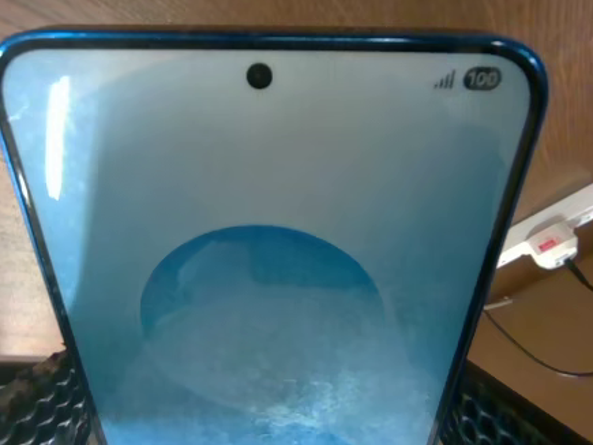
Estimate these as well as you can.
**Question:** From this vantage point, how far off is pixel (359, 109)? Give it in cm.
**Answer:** Estimated at 6.2 cm.

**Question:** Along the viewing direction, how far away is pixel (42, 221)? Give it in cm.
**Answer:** Its depth is about 7.0 cm.

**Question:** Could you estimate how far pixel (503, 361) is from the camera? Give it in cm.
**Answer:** The depth is 89.1 cm.

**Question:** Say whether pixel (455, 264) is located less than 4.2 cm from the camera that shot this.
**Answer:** no

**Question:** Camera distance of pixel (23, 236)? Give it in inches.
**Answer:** Maybe 10.6 in.

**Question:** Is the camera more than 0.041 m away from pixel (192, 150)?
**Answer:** yes

